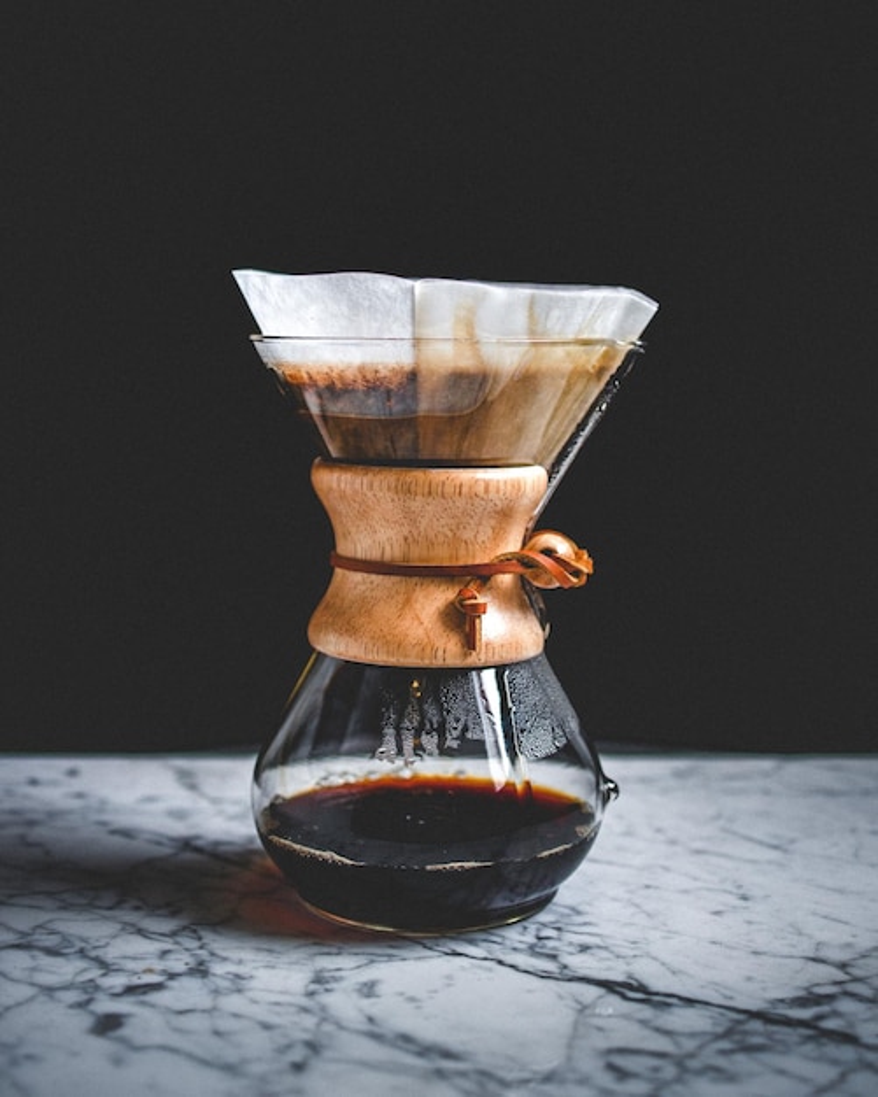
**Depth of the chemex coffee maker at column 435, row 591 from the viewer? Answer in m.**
Close to 0.800m.

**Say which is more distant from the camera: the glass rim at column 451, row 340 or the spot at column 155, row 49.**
The spot at column 155, row 49 is more distant.

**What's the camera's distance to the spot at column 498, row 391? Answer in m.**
About 0.781m.

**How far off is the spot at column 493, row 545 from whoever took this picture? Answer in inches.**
Estimated at 31.7in.

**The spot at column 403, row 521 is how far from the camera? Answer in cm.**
Estimated at 79.3cm.

